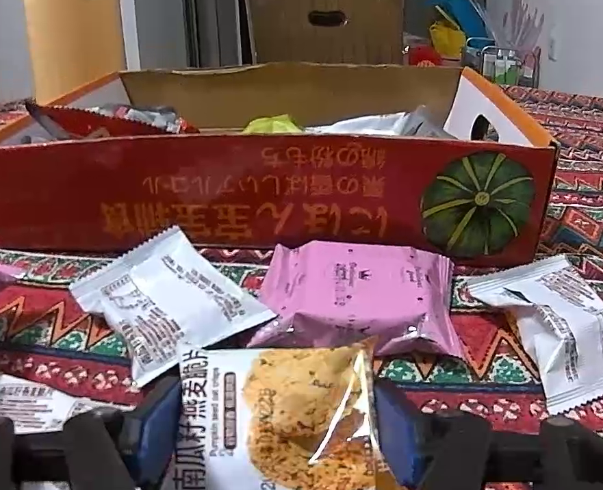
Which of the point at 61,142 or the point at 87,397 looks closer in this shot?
the point at 87,397

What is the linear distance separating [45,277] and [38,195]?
0.156ft

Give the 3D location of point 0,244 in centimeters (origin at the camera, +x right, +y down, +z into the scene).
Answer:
(-19.5, -0.2, 29.0)

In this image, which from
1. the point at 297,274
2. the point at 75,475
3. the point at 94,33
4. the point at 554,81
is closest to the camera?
the point at 75,475

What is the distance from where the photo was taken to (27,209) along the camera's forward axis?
0.888 feet

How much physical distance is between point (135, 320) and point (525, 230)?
0.20 m

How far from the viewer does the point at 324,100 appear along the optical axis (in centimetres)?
44.8

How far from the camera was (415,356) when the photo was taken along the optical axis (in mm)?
203

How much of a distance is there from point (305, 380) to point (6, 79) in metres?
3.46

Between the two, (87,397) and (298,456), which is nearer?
(298,456)

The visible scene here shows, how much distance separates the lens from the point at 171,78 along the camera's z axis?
45.0 cm

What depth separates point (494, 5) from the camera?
250.9 cm

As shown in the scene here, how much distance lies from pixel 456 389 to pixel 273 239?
0.12m

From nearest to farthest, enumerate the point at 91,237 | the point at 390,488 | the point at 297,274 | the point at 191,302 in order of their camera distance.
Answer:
the point at 390,488, the point at 191,302, the point at 297,274, the point at 91,237

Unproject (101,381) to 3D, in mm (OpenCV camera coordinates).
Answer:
(-81, 55, 191)

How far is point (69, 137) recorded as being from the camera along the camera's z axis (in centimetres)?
26.6

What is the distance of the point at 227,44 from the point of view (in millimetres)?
4406

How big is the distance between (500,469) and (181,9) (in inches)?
144.74

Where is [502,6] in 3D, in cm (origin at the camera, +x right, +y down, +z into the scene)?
(107.3, -127.5, 235.5)

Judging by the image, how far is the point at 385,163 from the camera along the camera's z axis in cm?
23.8

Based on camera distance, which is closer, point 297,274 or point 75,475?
point 75,475

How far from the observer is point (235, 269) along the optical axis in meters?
0.26

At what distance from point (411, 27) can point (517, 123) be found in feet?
9.45
